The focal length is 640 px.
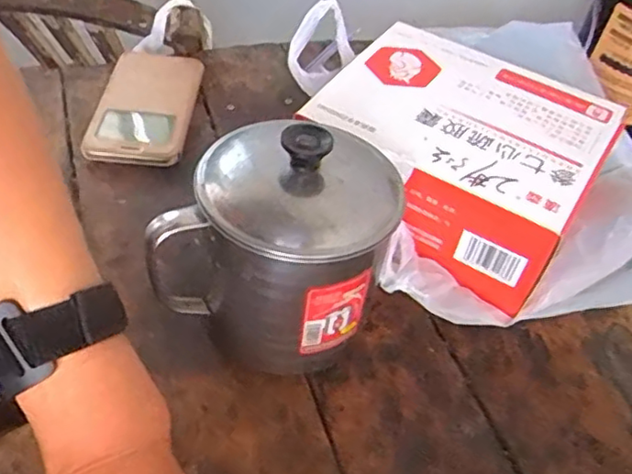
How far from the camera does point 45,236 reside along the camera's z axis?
0.256 metres

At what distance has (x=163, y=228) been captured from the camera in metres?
0.318

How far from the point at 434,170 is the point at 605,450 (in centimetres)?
18.6

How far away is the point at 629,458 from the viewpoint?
1.166 feet

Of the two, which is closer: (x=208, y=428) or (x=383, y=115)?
(x=208, y=428)

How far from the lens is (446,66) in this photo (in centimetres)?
45.6

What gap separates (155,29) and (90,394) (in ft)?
1.391

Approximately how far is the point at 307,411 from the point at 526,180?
0.608 ft

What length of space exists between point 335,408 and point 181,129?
0.850 feet

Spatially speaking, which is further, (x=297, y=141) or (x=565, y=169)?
(x=565, y=169)

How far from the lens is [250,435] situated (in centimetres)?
34.4

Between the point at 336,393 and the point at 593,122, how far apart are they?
0.785 feet

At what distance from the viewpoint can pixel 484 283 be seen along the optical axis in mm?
407

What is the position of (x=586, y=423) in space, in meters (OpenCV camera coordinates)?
(0.156, 0.107, 0.370)

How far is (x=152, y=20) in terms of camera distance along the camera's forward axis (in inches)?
23.28

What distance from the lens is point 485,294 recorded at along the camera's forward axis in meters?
0.411

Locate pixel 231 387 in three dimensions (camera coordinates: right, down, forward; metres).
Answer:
(-0.048, 0.086, 0.361)

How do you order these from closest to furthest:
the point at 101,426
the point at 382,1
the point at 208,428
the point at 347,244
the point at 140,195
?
the point at 101,426, the point at 347,244, the point at 208,428, the point at 140,195, the point at 382,1

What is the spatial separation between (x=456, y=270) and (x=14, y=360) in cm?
26.6

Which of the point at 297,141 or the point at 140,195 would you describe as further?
the point at 140,195

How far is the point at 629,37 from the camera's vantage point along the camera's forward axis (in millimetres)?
475

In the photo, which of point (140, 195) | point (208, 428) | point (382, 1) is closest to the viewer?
point (208, 428)

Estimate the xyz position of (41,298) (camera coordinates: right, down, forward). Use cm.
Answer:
(-11.0, 2.5, 25.4)
